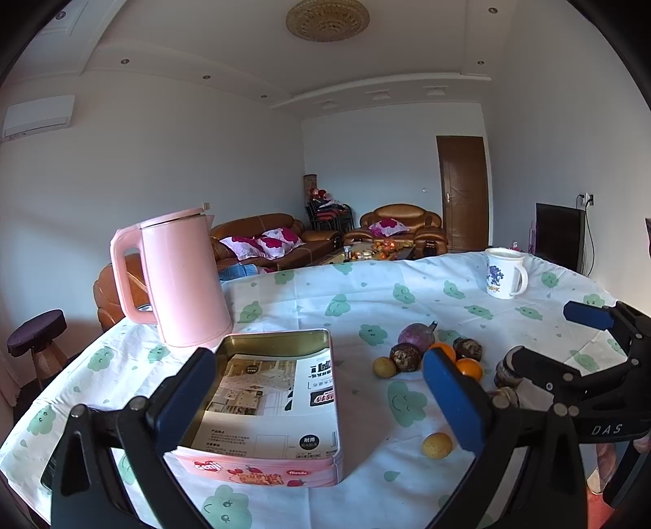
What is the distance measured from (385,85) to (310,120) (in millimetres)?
1895

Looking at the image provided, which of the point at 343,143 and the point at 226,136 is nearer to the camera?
the point at 226,136

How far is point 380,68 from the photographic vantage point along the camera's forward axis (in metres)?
2.523

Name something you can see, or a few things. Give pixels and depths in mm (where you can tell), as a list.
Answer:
- purple stool (37, 330)
- tin (265, 403): 256 mm

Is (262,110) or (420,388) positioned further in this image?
(262,110)

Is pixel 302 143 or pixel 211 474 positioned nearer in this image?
pixel 211 474

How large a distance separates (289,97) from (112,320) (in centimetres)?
401.9

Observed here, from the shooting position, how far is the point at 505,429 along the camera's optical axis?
0.050 m

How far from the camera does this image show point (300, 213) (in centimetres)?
456.7

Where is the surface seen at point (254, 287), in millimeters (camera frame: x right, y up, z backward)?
(-136, -20, -522)

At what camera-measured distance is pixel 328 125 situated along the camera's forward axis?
422.5cm

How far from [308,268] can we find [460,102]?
4.753 m

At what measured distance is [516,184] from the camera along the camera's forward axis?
240.9 centimetres

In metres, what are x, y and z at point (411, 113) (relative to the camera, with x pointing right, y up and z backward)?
(1.676, 2.972, -3.535)

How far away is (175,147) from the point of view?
2202mm

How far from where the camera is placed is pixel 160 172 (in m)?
2.092

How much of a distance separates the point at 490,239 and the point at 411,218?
1.622 m

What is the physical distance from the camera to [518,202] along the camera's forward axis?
7.936 feet
